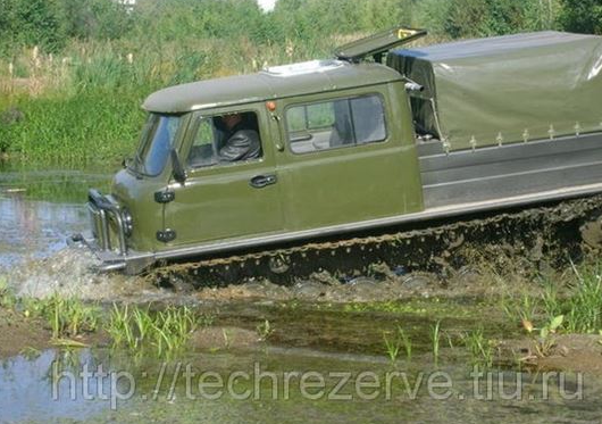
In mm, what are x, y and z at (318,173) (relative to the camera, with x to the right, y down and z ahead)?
(174, -382, 12887)

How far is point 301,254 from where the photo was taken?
13044mm

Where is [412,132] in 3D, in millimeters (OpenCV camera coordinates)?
(1130, -803, 13137)

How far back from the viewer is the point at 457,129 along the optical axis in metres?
13.2

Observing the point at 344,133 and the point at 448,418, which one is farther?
the point at 344,133

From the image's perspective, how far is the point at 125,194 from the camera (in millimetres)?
13007

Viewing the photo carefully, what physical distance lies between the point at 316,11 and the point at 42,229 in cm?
3857

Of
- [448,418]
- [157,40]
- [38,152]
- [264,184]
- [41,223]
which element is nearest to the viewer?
[448,418]

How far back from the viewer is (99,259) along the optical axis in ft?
41.7

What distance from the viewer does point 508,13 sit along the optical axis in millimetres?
42867

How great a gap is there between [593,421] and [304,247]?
197 inches

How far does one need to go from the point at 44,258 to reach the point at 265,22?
112 ft

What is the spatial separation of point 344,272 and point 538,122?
2.54 meters

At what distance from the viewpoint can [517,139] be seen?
1339cm

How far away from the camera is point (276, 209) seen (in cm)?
1281

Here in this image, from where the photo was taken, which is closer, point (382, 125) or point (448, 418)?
point (448, 418)

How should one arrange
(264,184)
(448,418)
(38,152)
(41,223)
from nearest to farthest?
(448,418) < (264,184) < (41,223) < (38,152)

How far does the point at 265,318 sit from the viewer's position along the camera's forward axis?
39.9ft

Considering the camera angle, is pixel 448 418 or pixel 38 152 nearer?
pixel 448 418

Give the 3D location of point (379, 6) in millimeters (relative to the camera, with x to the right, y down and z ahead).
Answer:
(3740, -9740, 61573)

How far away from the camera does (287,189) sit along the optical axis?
1284cm

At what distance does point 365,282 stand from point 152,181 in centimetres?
244

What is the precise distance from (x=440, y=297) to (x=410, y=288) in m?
0.34
